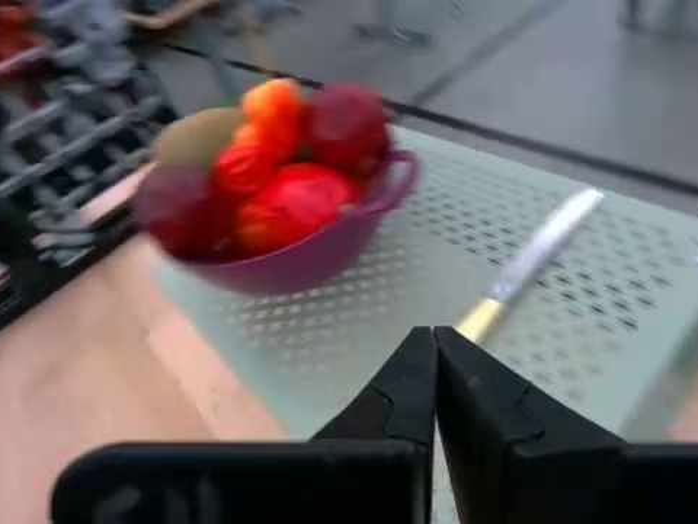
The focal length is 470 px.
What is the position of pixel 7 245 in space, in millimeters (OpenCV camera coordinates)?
(-437, -21, 636)

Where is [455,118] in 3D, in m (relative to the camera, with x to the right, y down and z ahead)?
(0.510, -0.679, 2.202)

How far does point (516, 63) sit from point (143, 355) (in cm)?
241.6

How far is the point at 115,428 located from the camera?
479mm

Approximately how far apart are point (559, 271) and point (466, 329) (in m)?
0.066

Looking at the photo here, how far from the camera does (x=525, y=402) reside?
0.216 feet

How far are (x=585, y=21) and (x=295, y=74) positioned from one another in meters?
1.780

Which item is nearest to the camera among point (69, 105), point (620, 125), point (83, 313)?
point (83, 313)

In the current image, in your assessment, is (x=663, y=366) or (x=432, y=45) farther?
(x=432, y=45)

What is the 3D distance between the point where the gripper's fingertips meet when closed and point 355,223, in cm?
13.5

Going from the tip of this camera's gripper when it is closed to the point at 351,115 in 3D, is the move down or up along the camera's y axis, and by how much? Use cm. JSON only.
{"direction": "up", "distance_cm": 9.6}

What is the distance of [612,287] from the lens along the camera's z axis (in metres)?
0.233

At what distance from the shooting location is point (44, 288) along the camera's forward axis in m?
0.675

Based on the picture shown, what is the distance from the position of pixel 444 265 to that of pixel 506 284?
0.041m

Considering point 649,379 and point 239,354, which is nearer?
point 649,379

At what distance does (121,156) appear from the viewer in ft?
7.277

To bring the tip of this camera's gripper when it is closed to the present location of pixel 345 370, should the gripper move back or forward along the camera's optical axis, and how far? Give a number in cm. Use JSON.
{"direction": "forward", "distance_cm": 14.4}

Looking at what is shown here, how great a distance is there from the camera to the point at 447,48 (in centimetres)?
273.8

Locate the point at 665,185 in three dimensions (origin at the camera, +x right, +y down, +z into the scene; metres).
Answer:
(1.072, -0.259, 1.507)

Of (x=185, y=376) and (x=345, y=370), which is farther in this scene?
(x=185, y=376)

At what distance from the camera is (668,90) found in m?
1.837

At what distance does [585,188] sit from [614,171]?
5.260ft

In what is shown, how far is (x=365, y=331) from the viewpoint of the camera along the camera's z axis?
267mm

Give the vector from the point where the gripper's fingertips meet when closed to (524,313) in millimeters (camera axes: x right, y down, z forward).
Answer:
(73, 8, 133)

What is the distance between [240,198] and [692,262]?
23.8cm

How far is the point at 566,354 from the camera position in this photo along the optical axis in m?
0.217

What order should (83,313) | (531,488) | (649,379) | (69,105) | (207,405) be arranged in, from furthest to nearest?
(69,105)
(83,313)
(207,405)
(649,379)
(531,488)
